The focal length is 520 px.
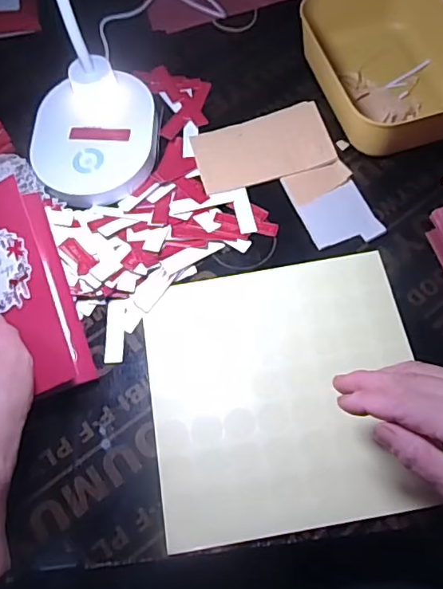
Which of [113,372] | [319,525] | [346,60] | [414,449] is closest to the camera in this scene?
[414,449]

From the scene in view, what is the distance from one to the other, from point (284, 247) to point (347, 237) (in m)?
0.06

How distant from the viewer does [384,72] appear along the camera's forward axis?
21.70 inches

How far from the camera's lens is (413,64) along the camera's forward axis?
550mm

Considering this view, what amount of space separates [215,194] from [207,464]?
0.811ft

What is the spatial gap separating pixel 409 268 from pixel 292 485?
211 mm

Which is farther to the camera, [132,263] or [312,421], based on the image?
[132,263]

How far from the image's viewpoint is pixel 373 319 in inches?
17.26

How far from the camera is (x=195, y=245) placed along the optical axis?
473mm

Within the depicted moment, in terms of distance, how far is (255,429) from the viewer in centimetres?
40.7

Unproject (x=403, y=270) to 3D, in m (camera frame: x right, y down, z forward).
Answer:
(0.159, -0.021, 0.454)

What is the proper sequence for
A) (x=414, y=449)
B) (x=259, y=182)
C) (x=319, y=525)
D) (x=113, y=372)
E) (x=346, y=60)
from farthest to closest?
1. (x=346, y=60)
2. (x=259, y=182)
3. (x=113, y=372)
4. (x=319, y=525)
5. (x=414, y=449)

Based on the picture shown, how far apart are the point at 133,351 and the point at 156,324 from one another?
0.03 m

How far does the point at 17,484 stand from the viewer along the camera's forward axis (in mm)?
396

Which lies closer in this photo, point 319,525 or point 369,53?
point 319,525

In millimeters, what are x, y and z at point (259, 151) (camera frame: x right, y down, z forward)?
(38, -141, 516)

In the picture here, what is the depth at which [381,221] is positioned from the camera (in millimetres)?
471

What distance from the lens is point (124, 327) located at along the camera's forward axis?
1.475 ft

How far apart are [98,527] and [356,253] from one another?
0.31m

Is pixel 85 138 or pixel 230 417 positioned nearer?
pixel 230 417

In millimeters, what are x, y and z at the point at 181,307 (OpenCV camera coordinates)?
(-35, 11, 459)

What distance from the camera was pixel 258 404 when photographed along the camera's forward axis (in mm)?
415

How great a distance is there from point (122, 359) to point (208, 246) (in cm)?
12.6
